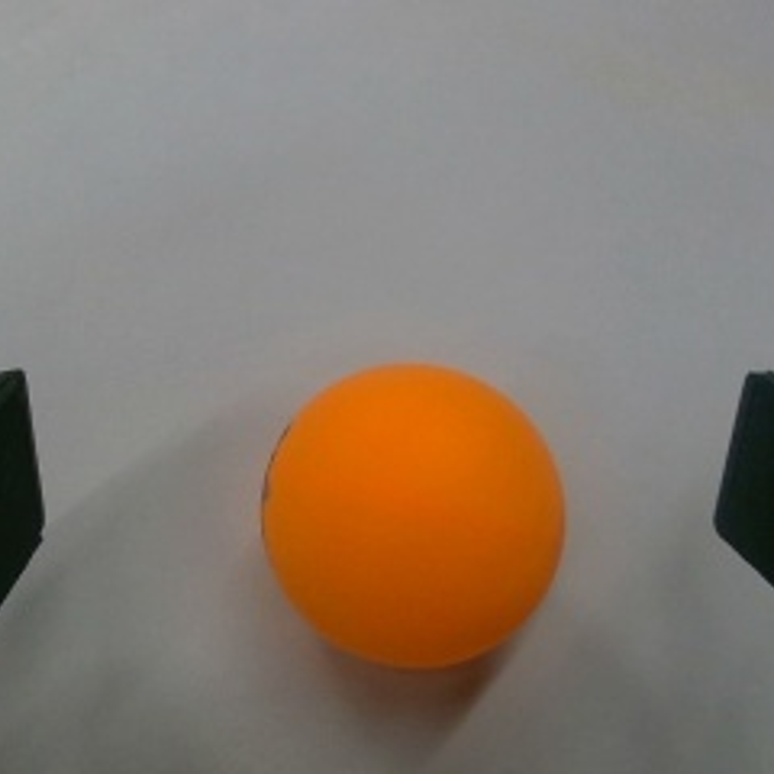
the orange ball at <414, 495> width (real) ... 37 millimeters
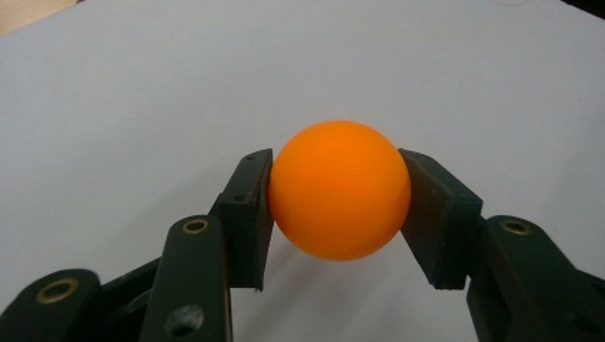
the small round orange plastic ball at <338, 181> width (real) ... 41 millimeters
